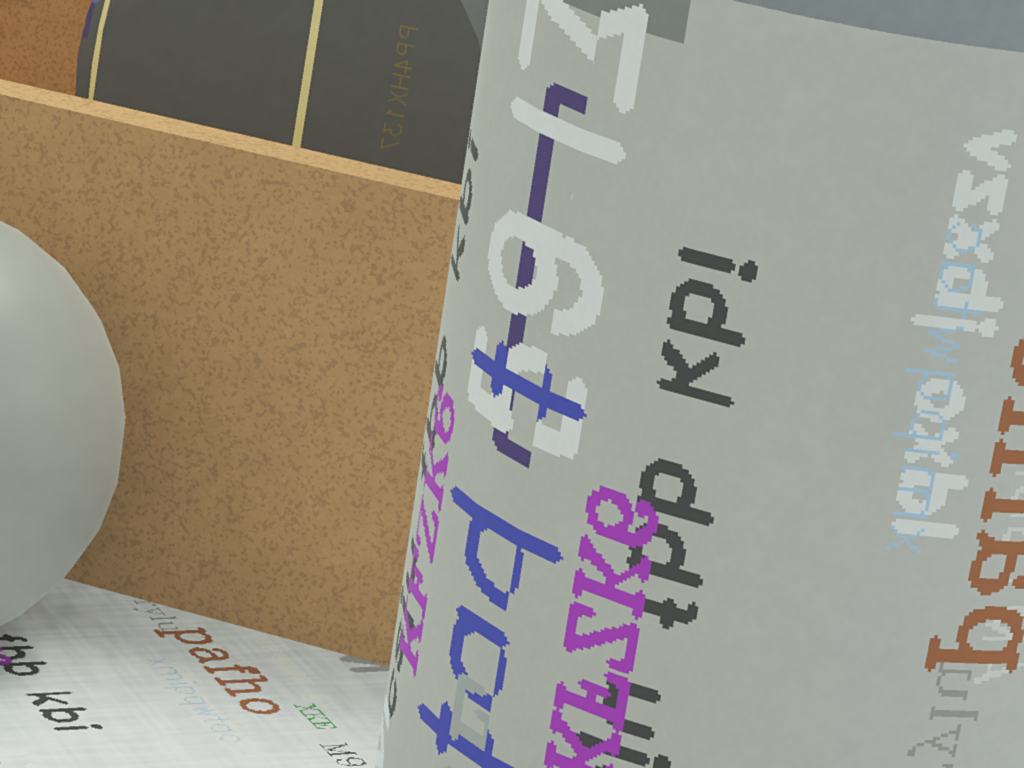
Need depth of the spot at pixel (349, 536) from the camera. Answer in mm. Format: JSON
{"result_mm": 547}
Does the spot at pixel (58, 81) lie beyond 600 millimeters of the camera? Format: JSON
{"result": true}
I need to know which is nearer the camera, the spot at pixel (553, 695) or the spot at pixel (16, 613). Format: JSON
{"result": "spot at pixel (553, 695)"}
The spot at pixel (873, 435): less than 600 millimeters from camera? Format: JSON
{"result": true}
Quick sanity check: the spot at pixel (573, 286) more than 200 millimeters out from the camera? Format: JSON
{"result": true}
